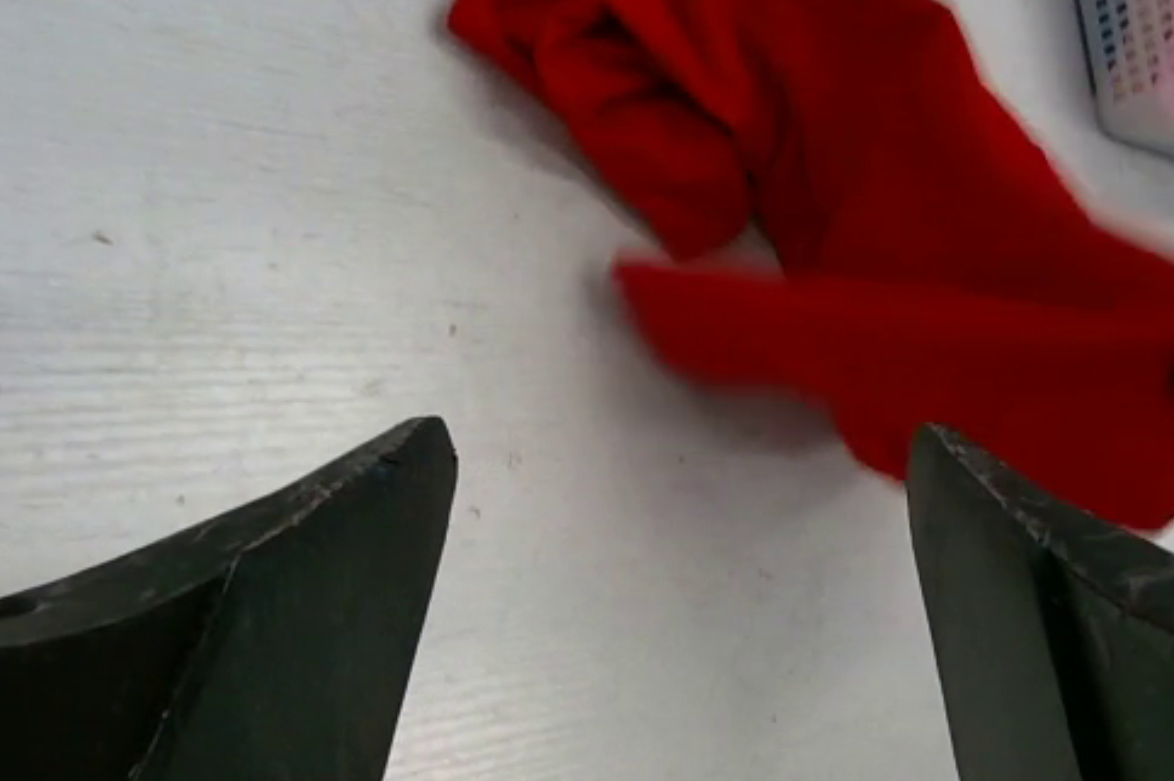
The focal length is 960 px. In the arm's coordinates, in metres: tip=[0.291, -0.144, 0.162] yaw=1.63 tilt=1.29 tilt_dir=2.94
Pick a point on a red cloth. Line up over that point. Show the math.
Red cloth: pixel (736, 69)
Where the gripper would land: (325, 519)
Error right in the image: about 0.108 m
Error up in the image: about 0.162 m
Image right, in the arm's axes = (cos(yaw), sin(yaw)) = (cos(1.63), sin(1.63)) = (-0.059, 0.998)
Image up, in the arm's axes = (-sin(yaw), cos(yaw)) = (-0.998, -0.059)
Move = error right * image right + error up * image up = 0.108 * (-0.059, 0.998) + 0.162 * (-0.998, -0.059) = (-0.168, 0.098) m
Target = tip + move = (0.291, -0.144) + (-0.168, 0.098) = (0.123, -0.046) m
Distance to move = sqrt((-0.168)^2 + 0.098^2) = 0.194 m
Already lined up (within 0.02 m)? 0.194 >= 0.02, so no
